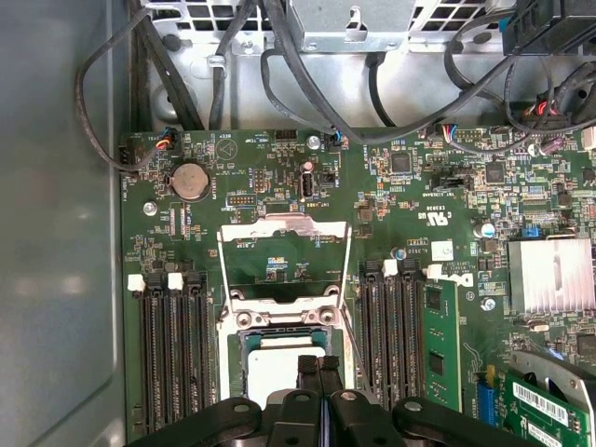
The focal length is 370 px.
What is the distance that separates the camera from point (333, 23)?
135 mm

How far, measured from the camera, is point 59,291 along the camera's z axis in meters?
0.150

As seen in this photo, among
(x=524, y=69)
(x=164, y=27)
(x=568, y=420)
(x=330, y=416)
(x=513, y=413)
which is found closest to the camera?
(x=330, y=416)

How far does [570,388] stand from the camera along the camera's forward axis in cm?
15.7

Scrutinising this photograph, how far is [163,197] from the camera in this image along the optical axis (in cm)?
20.9

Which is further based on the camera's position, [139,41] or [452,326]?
[139,41]

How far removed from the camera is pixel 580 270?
0.213 meters

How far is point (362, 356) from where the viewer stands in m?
0.211

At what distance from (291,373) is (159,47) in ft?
0.667

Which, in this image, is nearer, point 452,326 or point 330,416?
point 330,416

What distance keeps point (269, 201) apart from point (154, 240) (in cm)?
6.9

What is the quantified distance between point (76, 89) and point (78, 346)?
0.116m

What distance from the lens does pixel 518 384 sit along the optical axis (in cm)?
18.5

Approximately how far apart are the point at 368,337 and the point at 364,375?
21mm

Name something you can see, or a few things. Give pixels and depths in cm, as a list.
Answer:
- green circuit board (280, 178): 21.3 cm
- cover (280, 224): 20.8 cm

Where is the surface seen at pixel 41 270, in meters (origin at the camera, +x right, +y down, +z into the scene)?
(-0.097, 0.016, 0.139)

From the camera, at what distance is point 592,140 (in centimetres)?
22.2

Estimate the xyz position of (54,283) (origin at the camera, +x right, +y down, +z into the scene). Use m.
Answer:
(-0.097, 0.022, 0.147)
